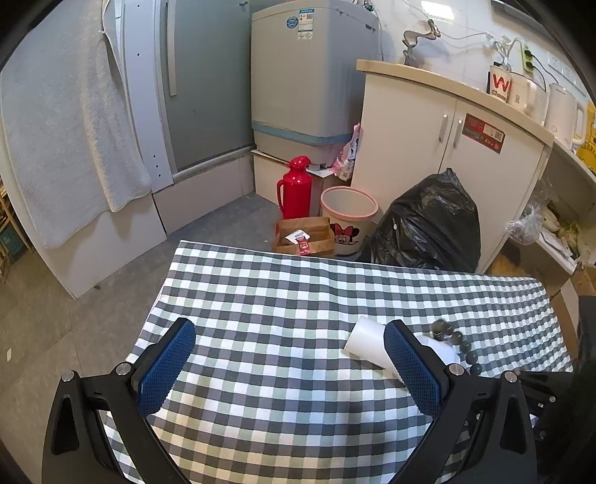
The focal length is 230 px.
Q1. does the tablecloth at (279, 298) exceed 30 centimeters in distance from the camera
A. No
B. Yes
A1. A

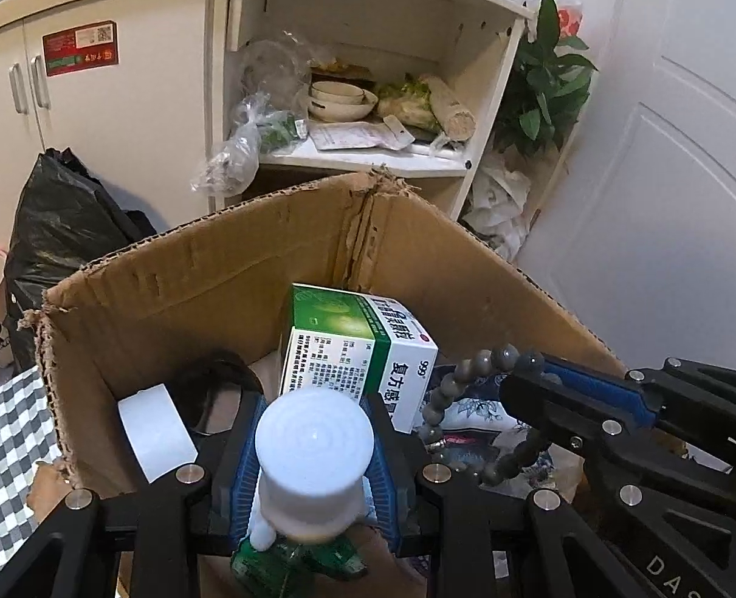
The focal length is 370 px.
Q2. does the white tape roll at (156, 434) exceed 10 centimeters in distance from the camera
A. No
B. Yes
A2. B

